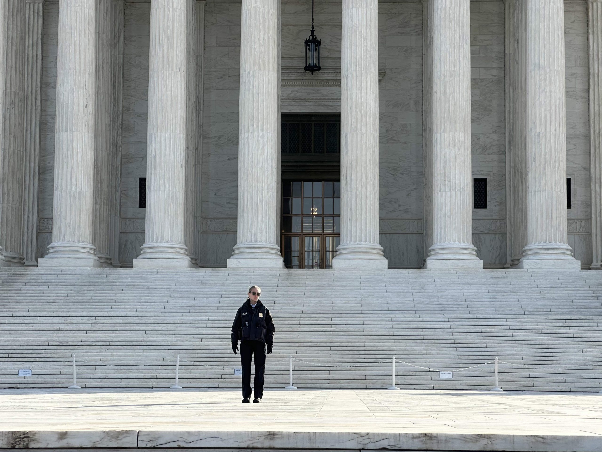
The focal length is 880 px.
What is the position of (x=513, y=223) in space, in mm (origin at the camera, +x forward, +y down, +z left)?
(59156, -167, -14349)

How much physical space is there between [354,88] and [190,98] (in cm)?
1334

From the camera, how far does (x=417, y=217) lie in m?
60.6

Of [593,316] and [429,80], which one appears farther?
[429,80]

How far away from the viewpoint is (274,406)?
2084 cm

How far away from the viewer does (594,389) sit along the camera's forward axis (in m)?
32.3

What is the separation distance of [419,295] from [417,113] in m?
22.6

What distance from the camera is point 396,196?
200ft

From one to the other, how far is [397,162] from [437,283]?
18838 millimetres

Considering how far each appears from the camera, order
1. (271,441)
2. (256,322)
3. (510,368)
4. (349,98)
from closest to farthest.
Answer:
(271,441) → (256,322) → (510,368) → (349,98)

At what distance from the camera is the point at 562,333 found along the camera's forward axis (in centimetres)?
3647

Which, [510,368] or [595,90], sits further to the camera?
[595,90]

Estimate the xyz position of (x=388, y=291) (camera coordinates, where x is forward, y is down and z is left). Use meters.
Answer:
(42.84, 3.21, -4.28)

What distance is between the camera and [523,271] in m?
46.1

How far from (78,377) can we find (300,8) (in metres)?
37.1

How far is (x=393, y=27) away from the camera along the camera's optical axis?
62.4 meters

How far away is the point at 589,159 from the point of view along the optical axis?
5947 centimetres

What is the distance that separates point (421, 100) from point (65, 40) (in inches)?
978

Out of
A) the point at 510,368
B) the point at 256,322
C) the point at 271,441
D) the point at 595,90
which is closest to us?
the point at 271,441

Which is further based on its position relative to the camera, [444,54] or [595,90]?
[595,90]

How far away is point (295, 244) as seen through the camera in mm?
62094

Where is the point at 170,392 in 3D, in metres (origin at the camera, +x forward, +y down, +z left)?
(29.66, 5.62, 4.41)

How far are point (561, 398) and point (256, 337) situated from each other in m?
10.5
